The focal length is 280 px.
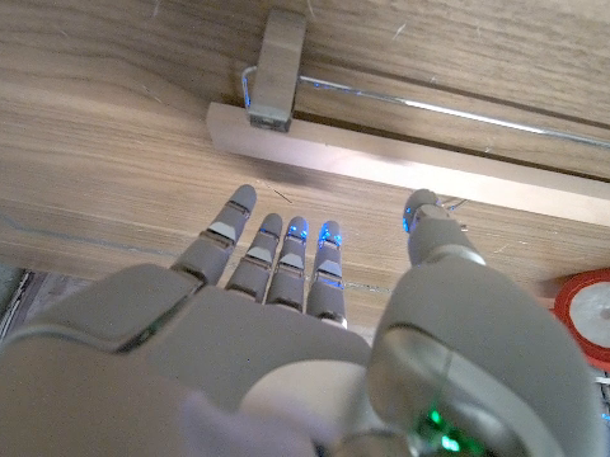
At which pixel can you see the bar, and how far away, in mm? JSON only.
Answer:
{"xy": [439, 165], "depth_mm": 171}

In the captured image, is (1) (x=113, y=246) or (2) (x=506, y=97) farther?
(1) (x=113, y=246)

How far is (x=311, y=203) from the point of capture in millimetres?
254

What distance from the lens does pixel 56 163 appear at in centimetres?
26.4

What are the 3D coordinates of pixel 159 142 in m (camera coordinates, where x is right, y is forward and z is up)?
(-0.108, 0.218, 0.059)

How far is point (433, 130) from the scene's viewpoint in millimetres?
171

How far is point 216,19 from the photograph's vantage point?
13.9 cm

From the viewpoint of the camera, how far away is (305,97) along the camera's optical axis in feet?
0.545

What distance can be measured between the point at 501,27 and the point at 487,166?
74 millimetres

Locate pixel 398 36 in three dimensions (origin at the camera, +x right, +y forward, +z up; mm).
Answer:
(44, 132, 82)

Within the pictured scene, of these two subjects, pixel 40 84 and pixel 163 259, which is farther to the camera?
pixel 163 259

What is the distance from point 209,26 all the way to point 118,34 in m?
0.051

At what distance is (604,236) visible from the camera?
229 mm

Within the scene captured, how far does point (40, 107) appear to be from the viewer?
20.7cm

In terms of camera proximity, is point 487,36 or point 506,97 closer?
point 487,36

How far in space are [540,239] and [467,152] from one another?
0.446ft

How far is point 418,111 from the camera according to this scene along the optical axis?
0.163m

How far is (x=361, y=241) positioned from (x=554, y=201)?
0.161 m
